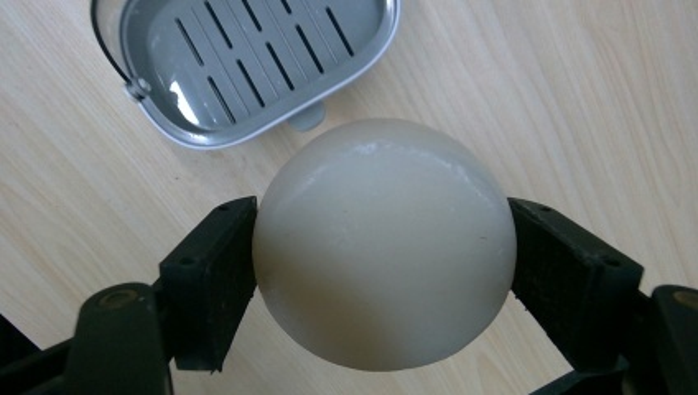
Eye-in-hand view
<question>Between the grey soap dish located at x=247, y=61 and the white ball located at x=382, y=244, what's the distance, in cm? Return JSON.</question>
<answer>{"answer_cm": 14}</answer>
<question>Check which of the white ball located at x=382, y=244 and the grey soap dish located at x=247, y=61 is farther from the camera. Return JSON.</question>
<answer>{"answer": "grey soap dish"}</answer>
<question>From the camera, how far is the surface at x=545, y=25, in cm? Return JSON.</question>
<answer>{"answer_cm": 21}</answer>
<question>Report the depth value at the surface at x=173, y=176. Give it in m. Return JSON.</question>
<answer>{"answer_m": 0.22}</answer>
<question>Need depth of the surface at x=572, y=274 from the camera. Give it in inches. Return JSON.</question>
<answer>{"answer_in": 3}</answer>
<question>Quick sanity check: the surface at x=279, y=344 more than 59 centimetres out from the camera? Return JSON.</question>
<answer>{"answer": false}</answer>
